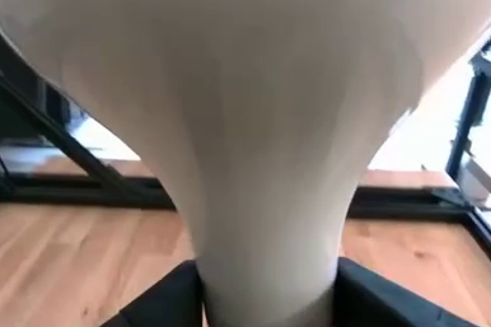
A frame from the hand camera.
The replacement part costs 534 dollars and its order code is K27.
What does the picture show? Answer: A large, smooth, off-white object that is wide at the top and narrows to a neck sits between dark gripper fingers, with a wood-look surface and a black frame behind it.
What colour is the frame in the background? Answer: Black
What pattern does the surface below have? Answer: It has a wood-grain pattern with plank-like strips.
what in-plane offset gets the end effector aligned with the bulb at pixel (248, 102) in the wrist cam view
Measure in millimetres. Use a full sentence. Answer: For the TCP to aim directly at the bulb at pixel (248, 102), the required in-plane correction is 8 mm to the left and 48 mm up.
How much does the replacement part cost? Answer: The replacement part costs 534 dollars.
